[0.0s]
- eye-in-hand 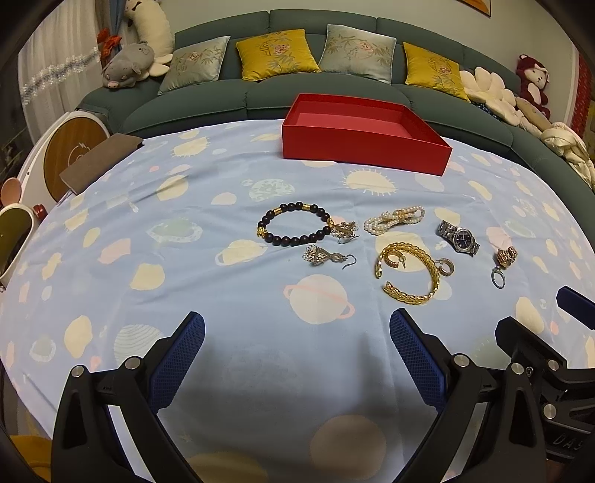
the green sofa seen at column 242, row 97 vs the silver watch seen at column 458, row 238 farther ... green sofa
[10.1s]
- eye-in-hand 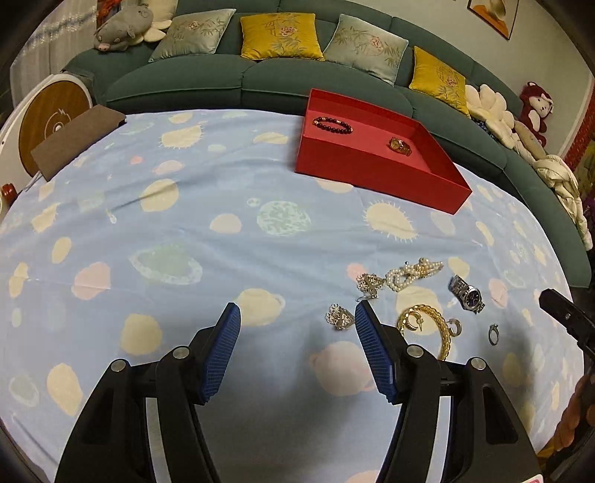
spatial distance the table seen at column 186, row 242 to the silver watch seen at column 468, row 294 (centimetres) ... 27.9
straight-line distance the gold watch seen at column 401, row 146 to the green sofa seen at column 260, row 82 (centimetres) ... 65.2
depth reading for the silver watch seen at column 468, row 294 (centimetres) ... 19.0
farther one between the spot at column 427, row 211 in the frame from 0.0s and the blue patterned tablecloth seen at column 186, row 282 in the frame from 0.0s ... spot at column 427, row 211 in the frame from 0.0s
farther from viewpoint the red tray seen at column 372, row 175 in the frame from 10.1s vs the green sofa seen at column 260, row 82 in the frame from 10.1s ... green sofa
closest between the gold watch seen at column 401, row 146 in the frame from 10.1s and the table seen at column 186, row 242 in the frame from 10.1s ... table
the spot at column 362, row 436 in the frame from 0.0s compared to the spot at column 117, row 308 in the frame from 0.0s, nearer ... spot at column 362, row 436 in the frame from 0.0s
